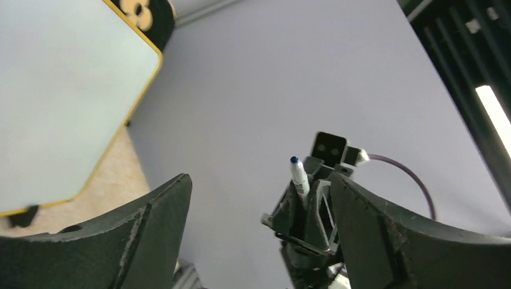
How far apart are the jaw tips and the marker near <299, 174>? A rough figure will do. The gap is 5cm.
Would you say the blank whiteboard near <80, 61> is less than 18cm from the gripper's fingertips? no
